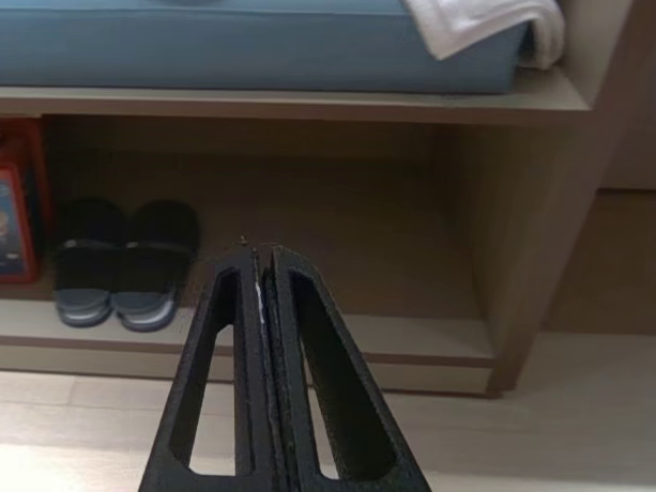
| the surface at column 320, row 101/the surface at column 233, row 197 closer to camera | the surface at column 320, row 101 |
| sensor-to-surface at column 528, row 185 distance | 88.5 centimetres |
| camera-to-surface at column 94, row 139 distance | 125.7 centimetres |
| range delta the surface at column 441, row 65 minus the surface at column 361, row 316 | -26.2 centimetres |
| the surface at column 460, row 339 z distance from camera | 98.2 centimetres |
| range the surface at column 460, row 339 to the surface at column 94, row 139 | 74.4 centimetres |
